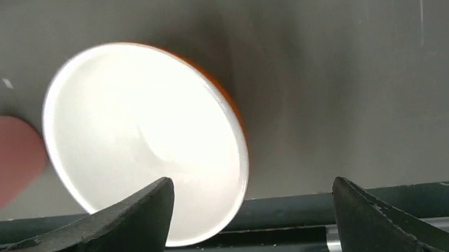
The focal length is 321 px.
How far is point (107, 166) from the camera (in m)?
0.198
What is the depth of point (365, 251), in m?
0.104
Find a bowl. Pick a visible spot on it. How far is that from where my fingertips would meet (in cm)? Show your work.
Where the fingertips would meet: pixel (253, 183), depth ≈ 14.9 cm
Bowl: pixel (142, 137), depth ≈ 20.8 cm
Forward = object depth − fingertip depth = 20.8 − 14.9 = 5.9 cm
Right of the fingertips ≈ -7.3 cm
Down from the fingertips ≈ -2.1 cm
Total distance = √(forward² + right² + down²) = √(5.9² + (-7.3)² + (-2.1)²) = 9.6 cm
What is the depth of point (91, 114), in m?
0.183
